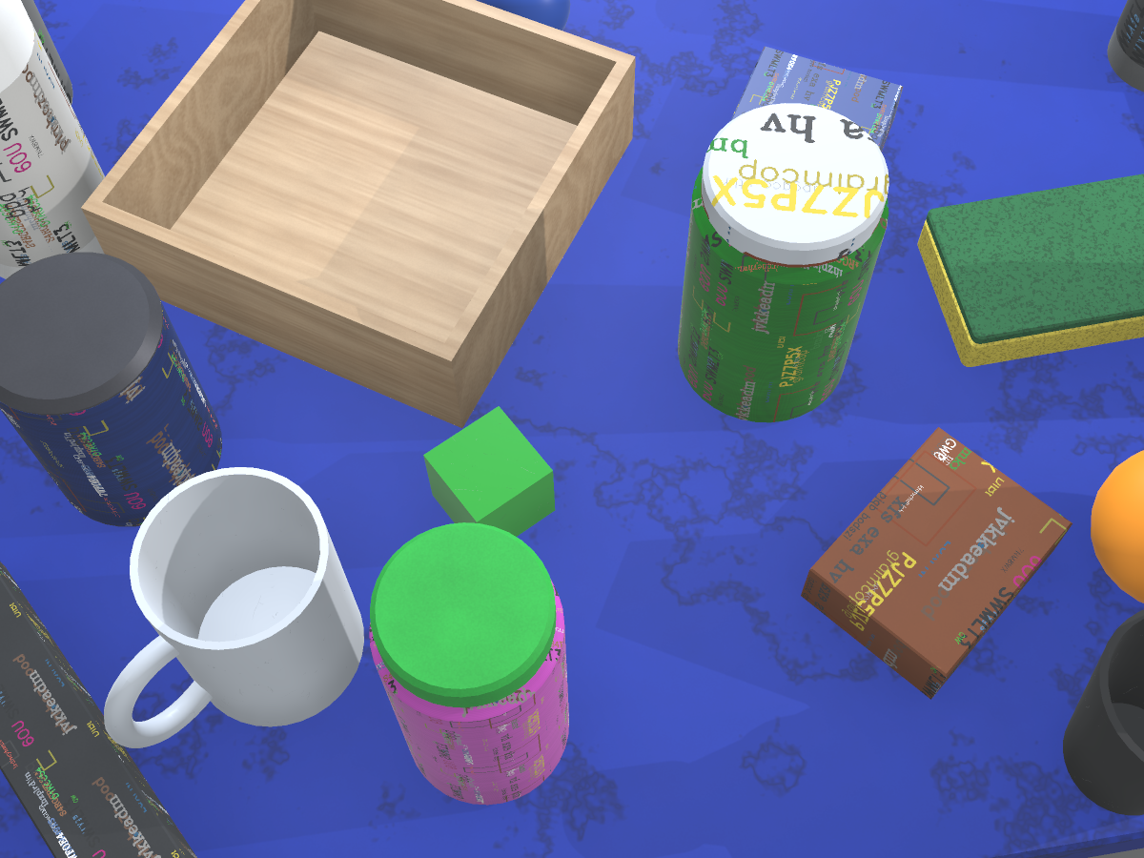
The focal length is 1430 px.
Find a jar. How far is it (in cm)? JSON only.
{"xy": [473, 661], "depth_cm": 45.7}
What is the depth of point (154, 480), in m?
0.60
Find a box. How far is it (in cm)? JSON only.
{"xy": [933, 561], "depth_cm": 58.6}
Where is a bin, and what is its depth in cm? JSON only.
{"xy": [373, 184], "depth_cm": 71.5}
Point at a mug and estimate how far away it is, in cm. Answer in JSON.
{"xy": [234, 588], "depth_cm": 61.2}
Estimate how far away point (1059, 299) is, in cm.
64.9
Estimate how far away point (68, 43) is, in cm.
76.7
